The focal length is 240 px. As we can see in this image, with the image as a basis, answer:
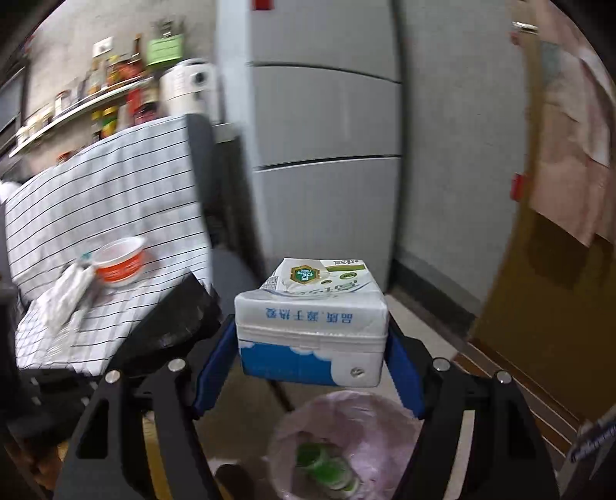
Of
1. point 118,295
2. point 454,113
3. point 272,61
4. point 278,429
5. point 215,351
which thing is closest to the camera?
point 215,351

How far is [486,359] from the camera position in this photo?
643 mm

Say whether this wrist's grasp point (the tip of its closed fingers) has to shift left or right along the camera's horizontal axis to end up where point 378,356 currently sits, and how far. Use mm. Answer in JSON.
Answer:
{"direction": "right", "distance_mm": 28}

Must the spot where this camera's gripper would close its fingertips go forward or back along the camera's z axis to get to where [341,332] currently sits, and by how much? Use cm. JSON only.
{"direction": "back", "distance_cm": 3.8}

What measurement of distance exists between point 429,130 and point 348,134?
325 mm

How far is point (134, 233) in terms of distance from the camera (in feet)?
1.54

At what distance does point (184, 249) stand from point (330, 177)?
0.43 meters

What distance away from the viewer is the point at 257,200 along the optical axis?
22.86 inches

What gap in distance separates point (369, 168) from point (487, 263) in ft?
1.65

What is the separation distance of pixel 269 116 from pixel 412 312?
90.0cm

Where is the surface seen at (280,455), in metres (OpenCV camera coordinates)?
(-0.046, 0.327, 0.296)

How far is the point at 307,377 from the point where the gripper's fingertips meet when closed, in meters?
0.04

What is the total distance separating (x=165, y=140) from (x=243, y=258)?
1.542 ft

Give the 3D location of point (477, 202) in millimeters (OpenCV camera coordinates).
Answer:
(540, -181, 597)

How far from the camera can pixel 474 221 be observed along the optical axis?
62.9 centimetres

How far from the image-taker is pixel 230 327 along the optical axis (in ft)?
0.33

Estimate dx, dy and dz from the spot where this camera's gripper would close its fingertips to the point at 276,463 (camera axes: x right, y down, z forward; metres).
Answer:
(-0.051, 0.296, 0.150)

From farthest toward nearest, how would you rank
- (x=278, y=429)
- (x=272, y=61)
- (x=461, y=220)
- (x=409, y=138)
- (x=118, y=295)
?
(x=409, y=138) > (x=461, y=220) > (x=272, y=61) > (x=118, y=295) > (x=278, y=429)

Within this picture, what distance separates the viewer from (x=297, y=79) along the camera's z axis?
0.46 metres

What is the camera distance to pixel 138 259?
1.374 feet

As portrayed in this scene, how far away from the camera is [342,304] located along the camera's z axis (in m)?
0.09

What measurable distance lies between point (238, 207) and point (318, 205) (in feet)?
0.84

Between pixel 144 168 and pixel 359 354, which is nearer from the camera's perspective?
pixel 359 354

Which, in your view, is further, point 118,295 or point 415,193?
point 415,193

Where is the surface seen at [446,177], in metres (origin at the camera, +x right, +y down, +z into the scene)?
(0.470, -0.279, 0.673)

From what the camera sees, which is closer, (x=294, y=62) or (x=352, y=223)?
(x=294, y=62)

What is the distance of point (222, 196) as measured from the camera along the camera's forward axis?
0.65 metres
